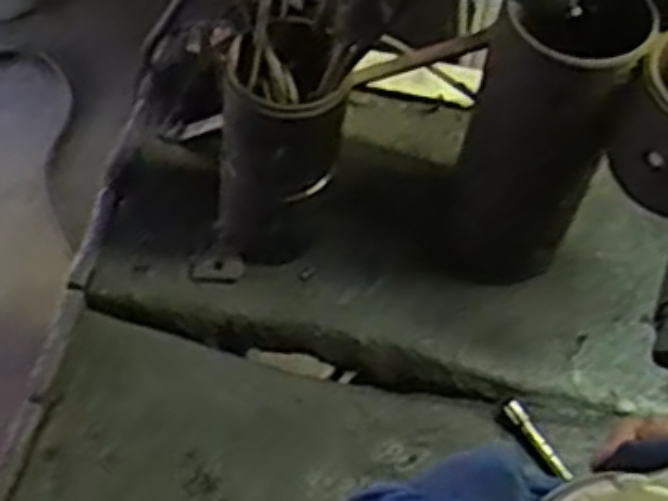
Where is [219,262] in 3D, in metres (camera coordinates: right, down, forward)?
(-0.087, 0.009, 0.816)

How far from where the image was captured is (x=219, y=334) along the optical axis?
813 millimetres

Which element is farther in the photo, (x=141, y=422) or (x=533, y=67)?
(x=141, y=422)

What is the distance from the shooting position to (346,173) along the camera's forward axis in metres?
0.854

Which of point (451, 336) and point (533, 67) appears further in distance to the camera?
point (451, 336)

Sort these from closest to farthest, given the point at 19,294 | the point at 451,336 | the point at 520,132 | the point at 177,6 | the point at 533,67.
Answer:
the point at 533,67, the point at 520,132, the point at 451,336, the point at 177,6, the point at 19,294

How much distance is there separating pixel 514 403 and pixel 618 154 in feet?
0.636

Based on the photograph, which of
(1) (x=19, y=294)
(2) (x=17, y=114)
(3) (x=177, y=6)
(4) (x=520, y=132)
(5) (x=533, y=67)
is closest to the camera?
(5) (x=533, y=67)

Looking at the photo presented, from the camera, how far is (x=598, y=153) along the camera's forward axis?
2.323 feet

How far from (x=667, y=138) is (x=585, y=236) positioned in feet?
0.715

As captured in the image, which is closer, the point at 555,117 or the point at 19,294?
the point at 555,117

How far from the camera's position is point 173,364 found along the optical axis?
774 mm

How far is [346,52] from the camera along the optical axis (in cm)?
65.9

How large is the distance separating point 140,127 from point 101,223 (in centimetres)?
10.5

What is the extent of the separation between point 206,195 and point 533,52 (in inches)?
11.67

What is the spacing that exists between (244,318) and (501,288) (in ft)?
0.647

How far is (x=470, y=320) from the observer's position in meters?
0.818

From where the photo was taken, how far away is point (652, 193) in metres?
0.676

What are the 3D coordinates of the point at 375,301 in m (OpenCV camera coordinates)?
(0.031, 0.039, 0.827)

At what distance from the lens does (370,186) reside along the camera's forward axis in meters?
0.848

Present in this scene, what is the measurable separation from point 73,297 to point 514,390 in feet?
1.082

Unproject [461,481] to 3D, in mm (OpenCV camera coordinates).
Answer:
(45, 83, 393)

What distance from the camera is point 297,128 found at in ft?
2.234
